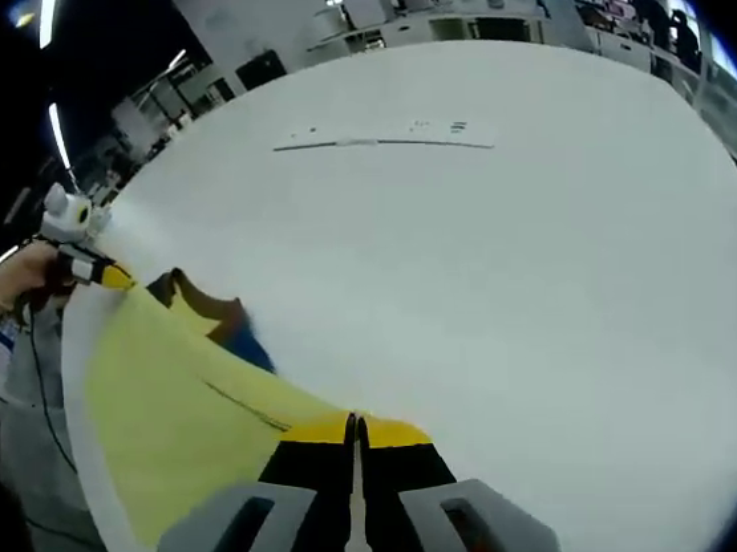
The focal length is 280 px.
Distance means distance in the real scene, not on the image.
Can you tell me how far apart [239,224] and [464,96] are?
314mm

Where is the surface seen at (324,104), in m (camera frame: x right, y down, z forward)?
(-0.073, -0.303, 0.423)

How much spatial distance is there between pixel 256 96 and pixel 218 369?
3.235 feet

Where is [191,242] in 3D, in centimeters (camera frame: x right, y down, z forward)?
(-21.7, -4.5, 29.7)

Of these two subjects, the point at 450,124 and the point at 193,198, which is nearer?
the point at 450,124

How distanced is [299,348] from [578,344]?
0.518ft

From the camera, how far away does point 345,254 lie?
19.4 cm

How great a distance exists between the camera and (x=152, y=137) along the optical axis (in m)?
3.862

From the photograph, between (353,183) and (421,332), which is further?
(353,183)

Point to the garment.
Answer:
(169, 398)

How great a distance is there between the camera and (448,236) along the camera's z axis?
6.87 inches

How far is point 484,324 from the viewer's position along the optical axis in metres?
0.135

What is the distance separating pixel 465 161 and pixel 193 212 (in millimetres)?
365

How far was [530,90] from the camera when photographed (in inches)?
10.53

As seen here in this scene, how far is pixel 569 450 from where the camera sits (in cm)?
8.4

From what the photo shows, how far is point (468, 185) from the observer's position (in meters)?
0.196

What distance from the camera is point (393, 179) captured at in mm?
226

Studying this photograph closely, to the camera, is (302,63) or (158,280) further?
(302,63)
